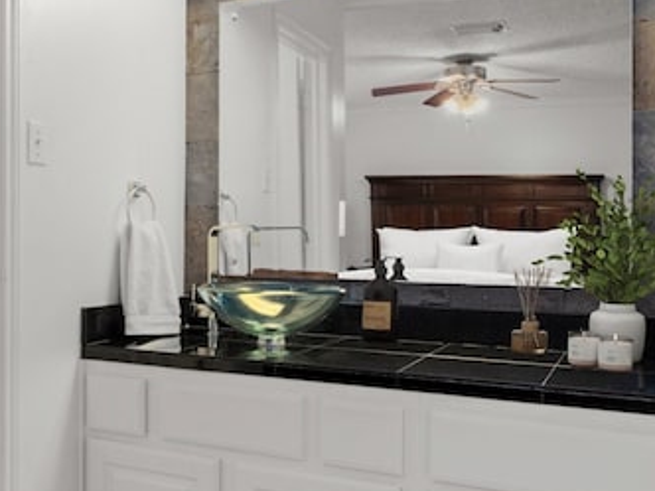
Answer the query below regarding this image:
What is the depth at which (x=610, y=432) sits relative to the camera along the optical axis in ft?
5.70

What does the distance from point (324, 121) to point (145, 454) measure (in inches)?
46.3

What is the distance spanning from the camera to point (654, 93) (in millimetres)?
2234

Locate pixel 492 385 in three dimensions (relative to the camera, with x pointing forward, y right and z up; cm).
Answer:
(183, 36, -31)

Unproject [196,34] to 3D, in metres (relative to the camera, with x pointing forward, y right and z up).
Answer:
(2.77, -0.46, 0.74)

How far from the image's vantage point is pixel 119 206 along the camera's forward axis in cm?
244

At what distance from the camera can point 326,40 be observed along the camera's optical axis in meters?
2.60

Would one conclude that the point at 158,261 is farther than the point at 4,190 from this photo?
Yes

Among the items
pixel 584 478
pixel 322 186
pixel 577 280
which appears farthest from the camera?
pixel 322 186

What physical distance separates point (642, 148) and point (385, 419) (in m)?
1.01

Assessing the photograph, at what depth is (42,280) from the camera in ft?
6.93

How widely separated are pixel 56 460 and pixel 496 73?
167cm

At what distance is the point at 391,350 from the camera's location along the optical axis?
7.46 feet

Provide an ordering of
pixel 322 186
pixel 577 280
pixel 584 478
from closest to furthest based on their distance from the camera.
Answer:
pixel 584 478, pixel 577 280, pixel 322 186

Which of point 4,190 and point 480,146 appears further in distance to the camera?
point 480,146

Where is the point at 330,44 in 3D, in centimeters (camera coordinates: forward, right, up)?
(260, 1, 65)

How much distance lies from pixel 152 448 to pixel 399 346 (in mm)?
755

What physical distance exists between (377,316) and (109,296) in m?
0.81

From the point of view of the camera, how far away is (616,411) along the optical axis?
1733 millimetres

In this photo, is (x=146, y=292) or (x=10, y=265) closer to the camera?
(x=10, y=265)

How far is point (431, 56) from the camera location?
2.47m

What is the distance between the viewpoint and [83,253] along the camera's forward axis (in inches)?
89.6

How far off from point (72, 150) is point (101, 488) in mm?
969
